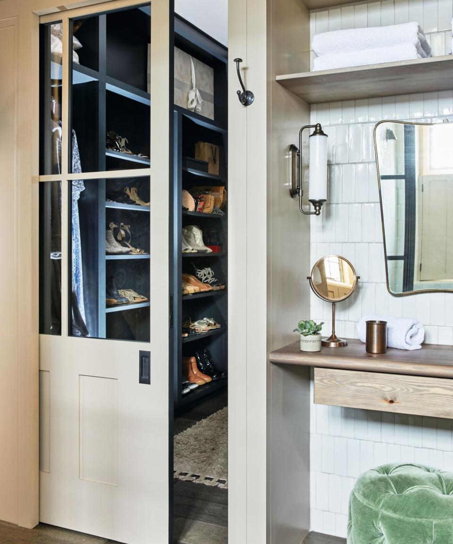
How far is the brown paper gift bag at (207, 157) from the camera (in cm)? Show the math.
Endpoints: (208, 142), (208, 173)
True size ≈ 27.5 cm
Size in the image = 173 - 142 = 31 px
Focal length ≈ 550 px
Depth = focal length · true size / size in the image = 550 · 27.5 / 31 = 487.9 cm
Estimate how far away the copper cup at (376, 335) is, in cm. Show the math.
Endpoints: (376, 320), (375, 354)
True size ≈ 12.6 cm
Size in the image = √((376 - 375)² + (354 - 320)²) = 34 px
Depth = focal length · true size / size in the image = 550 · 12.6 / 34 = 203.8 cm
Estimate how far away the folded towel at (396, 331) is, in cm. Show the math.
Endpoints: (356, 328), (425, 336)
True size ≈ 26.5 cm
Size in the image = √((425 - 356)² + (336 - 328)²) = 69 px
Depth = focal length · true size / size in the image = 550 · 26.5 / 69 = 211.2 cm
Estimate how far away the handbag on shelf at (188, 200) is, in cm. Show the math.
Endpoints: (188, 191), (188, 210)
True size ≈ 16.1 cm
Size in the image = 210 - 191 = 19 px
Depth = focal length · true size / size in the image = 550 · 16.1 / 19 = 466.1 cm
